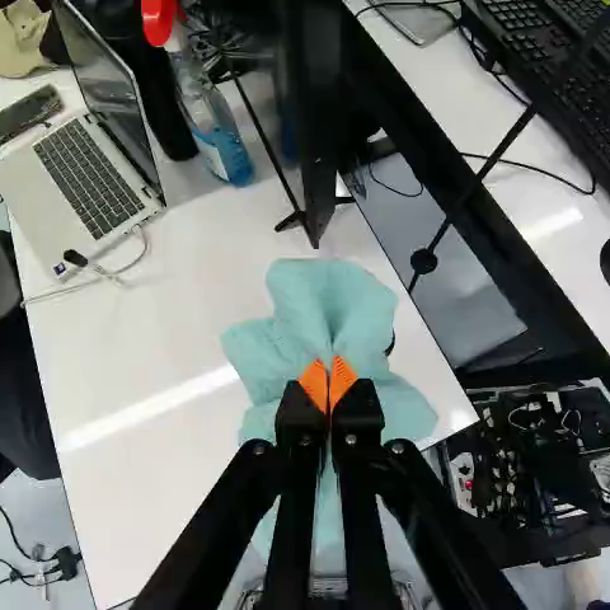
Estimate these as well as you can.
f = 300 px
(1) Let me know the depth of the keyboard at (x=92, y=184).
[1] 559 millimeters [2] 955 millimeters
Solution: 1
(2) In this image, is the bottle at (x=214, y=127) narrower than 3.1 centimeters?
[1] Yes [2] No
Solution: 2
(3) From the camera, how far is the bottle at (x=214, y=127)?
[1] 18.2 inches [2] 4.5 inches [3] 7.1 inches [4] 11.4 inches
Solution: 1
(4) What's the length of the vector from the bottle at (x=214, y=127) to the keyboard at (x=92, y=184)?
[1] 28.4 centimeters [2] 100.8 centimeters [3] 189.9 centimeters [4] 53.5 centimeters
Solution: 1
